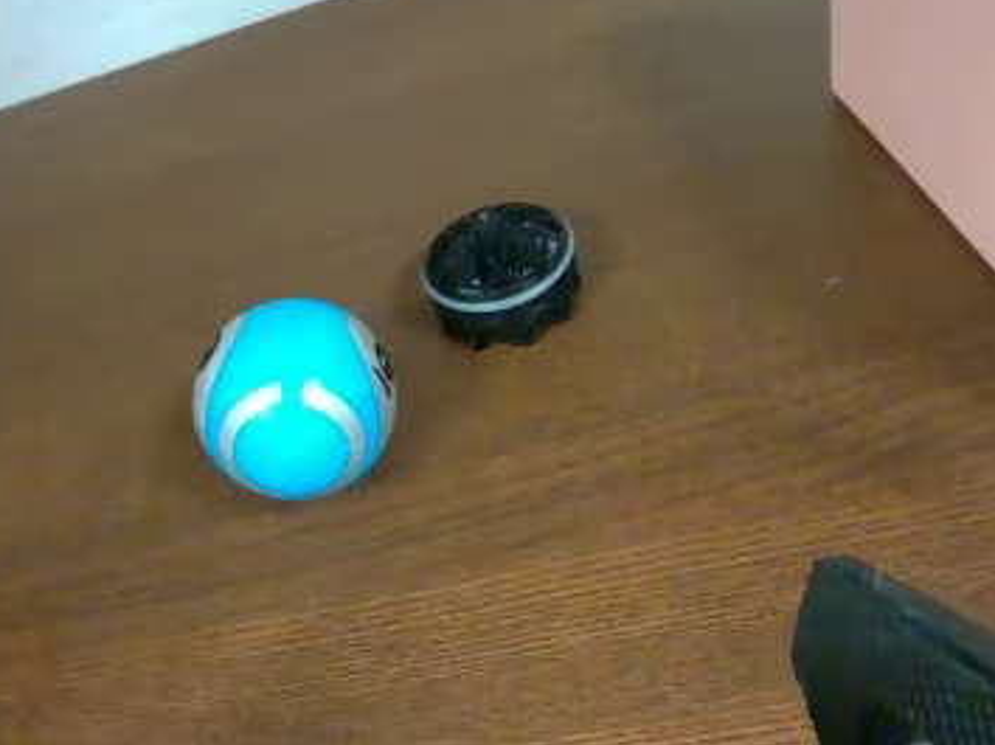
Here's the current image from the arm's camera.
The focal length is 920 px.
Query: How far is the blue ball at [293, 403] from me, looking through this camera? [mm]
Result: Approx. 250 mm.
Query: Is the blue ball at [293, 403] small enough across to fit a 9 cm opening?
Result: Yes.
